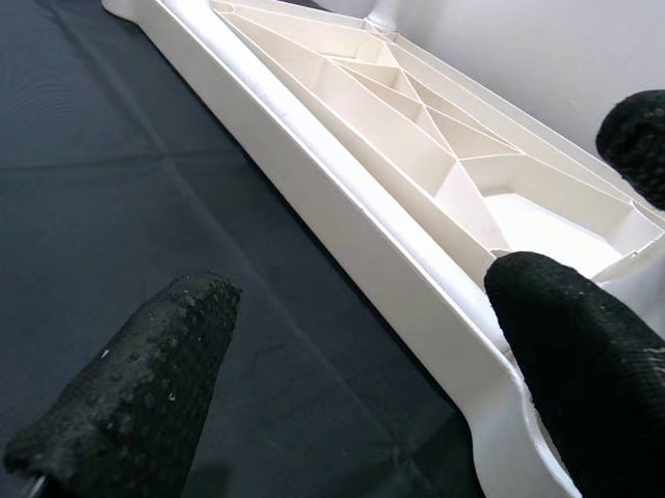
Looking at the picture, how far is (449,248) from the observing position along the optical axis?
0.200 m

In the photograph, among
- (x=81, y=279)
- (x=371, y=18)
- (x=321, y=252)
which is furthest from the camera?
(x=371, y=18)

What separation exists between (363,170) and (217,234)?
8.1 cm

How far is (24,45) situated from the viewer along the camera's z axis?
0.279 m

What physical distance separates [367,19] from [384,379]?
55.1 centimetres

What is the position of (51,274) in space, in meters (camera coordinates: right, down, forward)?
(-0.107, 0.011, 0.156)

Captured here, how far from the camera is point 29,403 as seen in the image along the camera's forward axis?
0.399ft

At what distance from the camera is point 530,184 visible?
1.221 ft

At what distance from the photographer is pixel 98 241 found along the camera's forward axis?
175mm

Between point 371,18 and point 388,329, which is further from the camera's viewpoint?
point 371,18

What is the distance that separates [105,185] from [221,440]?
139 millimetres

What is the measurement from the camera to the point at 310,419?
0.146 m

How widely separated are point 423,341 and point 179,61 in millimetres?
283

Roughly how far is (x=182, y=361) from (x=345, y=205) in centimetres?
14.7

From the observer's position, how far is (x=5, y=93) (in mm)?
232

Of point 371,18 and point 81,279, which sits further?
point 371,18

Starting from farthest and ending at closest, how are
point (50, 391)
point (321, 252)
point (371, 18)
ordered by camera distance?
point (371, 18) > point (321, 252) > point (50, 391)

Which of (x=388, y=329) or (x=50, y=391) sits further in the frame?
(x=388, y=329)

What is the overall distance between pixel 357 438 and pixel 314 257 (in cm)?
9.1

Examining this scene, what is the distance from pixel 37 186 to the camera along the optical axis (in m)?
0.188

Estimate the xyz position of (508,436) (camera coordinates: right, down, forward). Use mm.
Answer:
(63, 69, 150)

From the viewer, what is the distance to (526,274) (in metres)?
0.087

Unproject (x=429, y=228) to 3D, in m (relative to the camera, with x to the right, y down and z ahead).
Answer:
(0.048, -0.009, 0.213)
